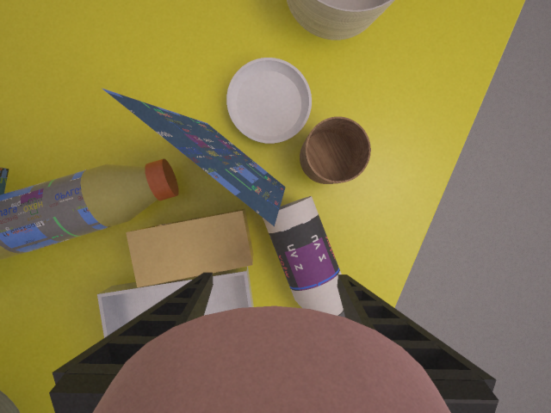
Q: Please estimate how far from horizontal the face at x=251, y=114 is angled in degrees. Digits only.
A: 0
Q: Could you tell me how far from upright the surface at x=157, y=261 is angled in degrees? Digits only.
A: 90
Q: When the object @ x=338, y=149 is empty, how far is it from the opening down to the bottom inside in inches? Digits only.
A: 1.5
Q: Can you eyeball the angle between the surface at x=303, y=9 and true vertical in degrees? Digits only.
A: 8
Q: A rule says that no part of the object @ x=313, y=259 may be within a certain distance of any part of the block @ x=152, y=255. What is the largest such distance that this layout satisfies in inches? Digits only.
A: 0.5
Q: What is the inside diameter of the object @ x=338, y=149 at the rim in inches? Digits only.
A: 1.8
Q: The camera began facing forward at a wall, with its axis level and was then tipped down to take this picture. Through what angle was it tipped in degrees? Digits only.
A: 86
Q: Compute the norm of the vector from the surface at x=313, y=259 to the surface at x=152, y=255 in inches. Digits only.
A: 4.5
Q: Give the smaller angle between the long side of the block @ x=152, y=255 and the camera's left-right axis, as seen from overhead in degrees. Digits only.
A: 11
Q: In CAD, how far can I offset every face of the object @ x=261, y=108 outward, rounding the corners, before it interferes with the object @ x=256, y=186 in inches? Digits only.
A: 0.5
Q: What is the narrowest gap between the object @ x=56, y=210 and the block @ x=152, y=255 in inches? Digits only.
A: 0.3
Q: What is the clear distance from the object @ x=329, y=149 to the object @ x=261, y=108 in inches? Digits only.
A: 0.3
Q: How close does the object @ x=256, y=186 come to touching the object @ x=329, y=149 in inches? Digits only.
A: 0.8
